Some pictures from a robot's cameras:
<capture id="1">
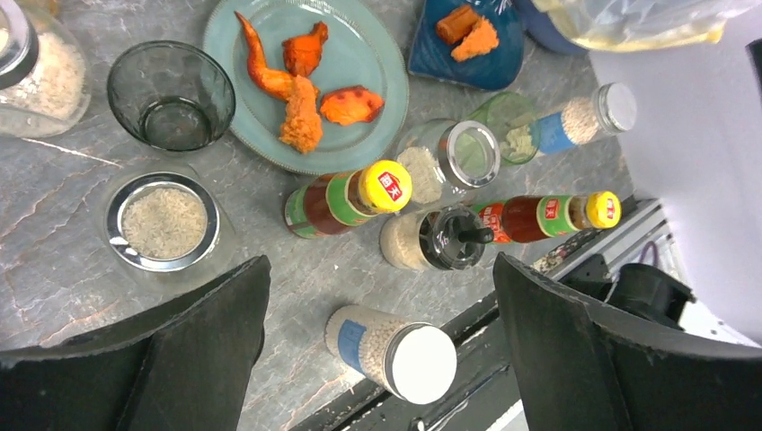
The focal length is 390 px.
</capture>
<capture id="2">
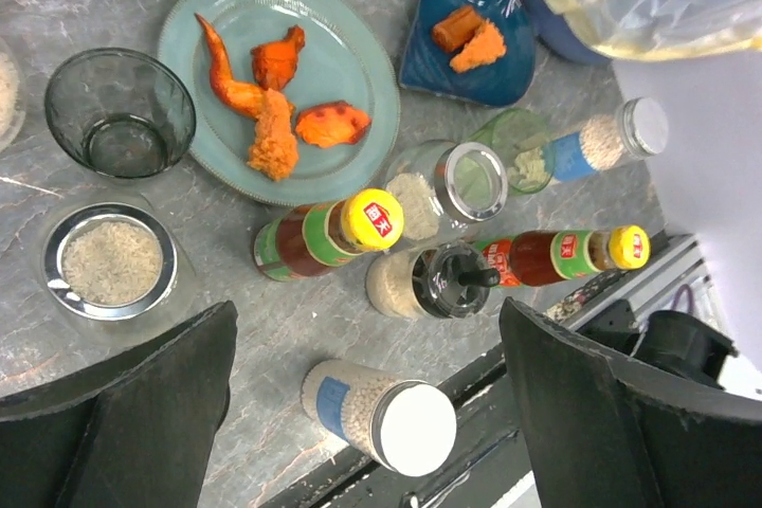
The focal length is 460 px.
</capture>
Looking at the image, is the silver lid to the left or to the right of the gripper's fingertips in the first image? left
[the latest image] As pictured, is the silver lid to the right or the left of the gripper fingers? left
